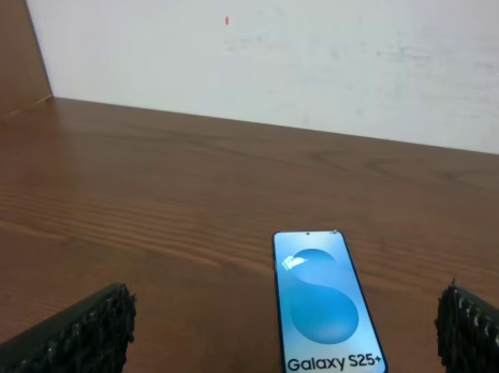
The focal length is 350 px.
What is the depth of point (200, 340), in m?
0.263
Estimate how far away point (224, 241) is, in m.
0.357
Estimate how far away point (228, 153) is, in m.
0.522
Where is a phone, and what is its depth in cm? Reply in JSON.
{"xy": [327, 334], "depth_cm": 26.5}
